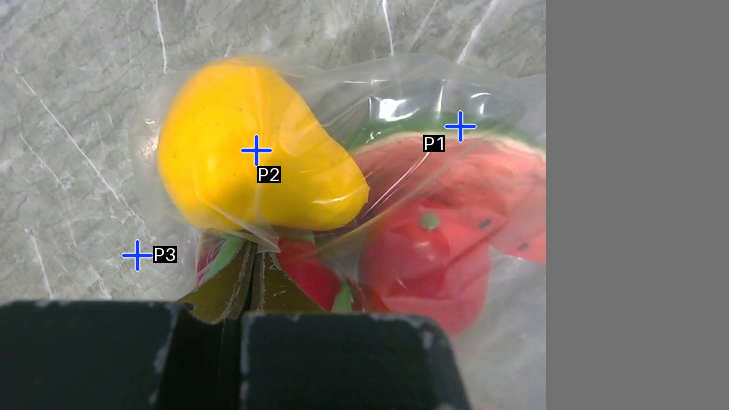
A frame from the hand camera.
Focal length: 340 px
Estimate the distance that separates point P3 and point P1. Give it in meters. Point P3 and point P1 are 0.211 meters apart.
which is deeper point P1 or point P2 Between point P1 and point P2, the object deeper in the scene is point P1.
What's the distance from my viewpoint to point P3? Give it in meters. The distance from the camera to point P3 is 0.211 meters.
